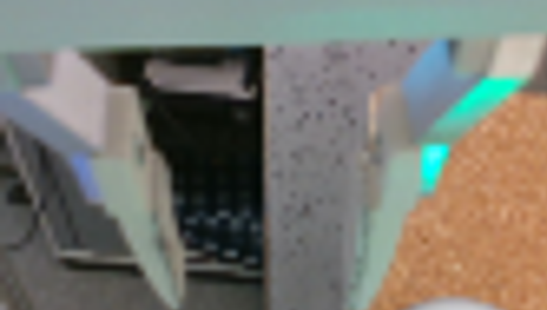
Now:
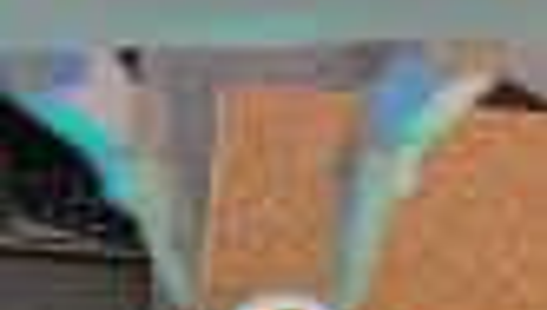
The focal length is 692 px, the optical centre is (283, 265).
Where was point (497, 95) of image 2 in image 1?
out of view
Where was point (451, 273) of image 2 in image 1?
out of view
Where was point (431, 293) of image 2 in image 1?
out of view
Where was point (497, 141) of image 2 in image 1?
out of view
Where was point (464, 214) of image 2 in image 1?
out of view
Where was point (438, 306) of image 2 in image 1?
out of view
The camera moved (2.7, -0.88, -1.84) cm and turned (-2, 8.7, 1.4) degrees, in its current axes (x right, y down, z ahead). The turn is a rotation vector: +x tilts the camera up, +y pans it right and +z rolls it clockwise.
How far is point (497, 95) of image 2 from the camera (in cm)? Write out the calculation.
In image 1: out of view, so can't triangulate
Estimated depth ≈ 121.9 cm
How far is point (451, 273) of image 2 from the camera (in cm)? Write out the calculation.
In image 1: out of view, so can't triangulate
Estimated depth ≈ 36.0 cm
